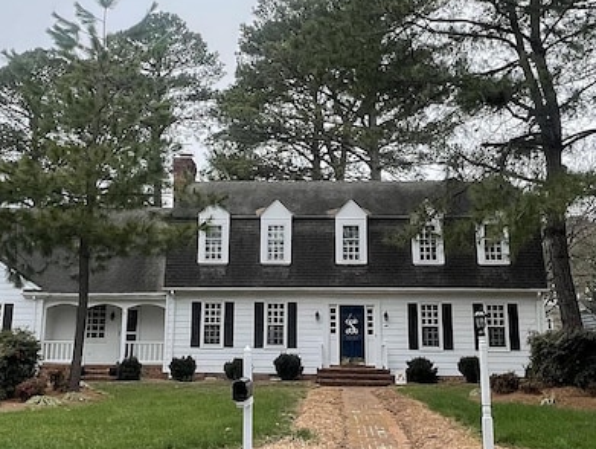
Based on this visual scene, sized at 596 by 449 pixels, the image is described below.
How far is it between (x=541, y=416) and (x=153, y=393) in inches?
335

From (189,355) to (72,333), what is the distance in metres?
4.56

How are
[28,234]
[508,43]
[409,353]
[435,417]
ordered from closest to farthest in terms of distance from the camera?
1. [435,417]
2. [28,234]
3. [508,43]
4. [409,353]

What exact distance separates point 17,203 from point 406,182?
15.2m

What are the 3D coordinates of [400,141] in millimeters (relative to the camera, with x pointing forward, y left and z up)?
(17992, -2644, 2182)

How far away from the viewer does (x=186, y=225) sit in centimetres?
1615

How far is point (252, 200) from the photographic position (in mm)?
24487

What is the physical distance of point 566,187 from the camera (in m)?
12.9

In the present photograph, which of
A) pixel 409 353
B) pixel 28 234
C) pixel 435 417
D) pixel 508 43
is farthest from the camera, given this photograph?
pixel 409 353

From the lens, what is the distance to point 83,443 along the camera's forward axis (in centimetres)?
838

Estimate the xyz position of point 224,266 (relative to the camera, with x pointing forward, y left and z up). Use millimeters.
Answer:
(22420, 2455, -1396)

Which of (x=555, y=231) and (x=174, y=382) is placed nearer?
(x=555, y=231)

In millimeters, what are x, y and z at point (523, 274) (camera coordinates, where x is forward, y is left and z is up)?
(22224, -7080, -1556)

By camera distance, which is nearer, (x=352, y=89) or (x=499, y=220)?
(x=499, y=220)

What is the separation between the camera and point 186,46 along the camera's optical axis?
3277 cm

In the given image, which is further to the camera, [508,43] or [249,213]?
[249,213]

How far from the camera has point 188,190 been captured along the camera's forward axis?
52.4ft

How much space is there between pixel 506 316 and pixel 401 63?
9.82 metres

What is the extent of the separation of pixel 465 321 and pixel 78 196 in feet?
42.7

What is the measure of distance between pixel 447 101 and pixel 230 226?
30.9 ft

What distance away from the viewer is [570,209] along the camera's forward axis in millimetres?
14125

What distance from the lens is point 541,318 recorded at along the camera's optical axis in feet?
72.8

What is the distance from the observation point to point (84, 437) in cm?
883
